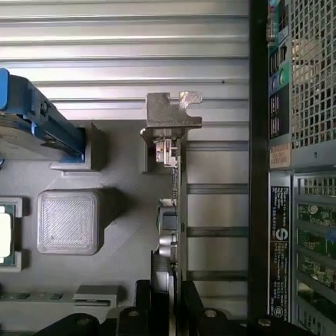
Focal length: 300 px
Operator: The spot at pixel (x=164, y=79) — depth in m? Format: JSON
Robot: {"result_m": 0.286}
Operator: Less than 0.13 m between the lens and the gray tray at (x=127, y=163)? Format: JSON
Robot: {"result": false}
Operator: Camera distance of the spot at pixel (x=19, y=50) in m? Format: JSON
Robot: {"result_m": 0.281}
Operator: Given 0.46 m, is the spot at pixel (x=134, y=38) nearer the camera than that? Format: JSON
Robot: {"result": true}
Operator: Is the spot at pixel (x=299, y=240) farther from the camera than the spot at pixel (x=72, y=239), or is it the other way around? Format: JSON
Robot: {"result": "spot at pixel (x=299, y=240)"}
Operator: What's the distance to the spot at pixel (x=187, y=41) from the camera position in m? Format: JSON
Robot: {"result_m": 0.290}
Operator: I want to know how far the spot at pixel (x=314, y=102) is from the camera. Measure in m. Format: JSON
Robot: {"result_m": 0.195}
